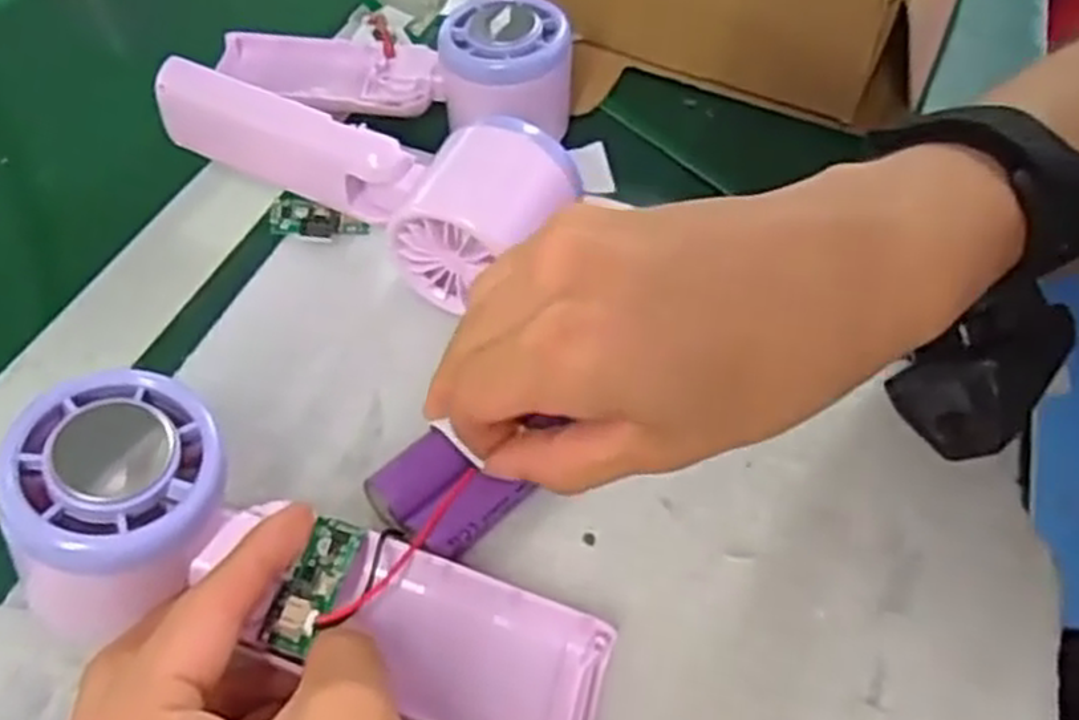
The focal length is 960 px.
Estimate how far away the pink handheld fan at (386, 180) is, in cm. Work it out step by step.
Opposite edges: (167, 59), (493, 262)
Real size: about 14.8 cm
Apparent size = sqrt((493 - 167)^2 + (262 - 59)^2) = 384 px
Depth = focal length * real size / apparent size = 960 * 14.8 / 384 = 37.0 cm
